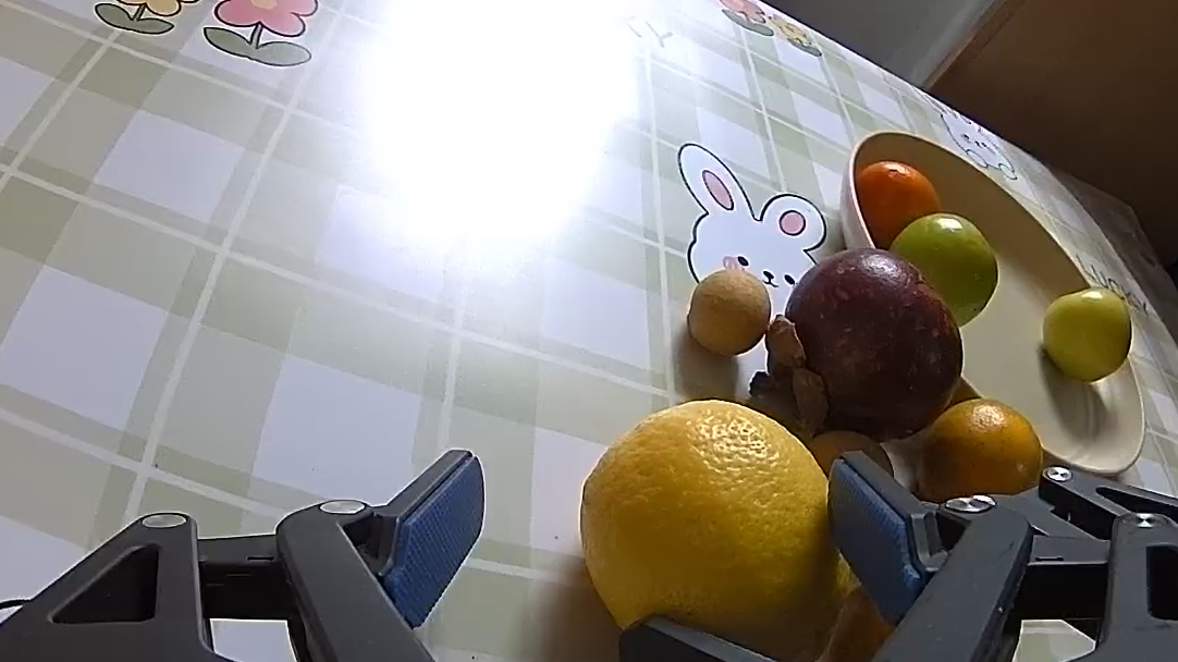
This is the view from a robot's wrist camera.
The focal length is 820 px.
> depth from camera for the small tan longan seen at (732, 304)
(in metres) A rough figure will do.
0.24 m
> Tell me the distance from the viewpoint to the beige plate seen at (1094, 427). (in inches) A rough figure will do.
13 in
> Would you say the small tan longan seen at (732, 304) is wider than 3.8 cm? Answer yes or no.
No
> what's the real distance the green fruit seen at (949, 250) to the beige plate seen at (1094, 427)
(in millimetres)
134 mm
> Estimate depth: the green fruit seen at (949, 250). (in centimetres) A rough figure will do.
29 cm
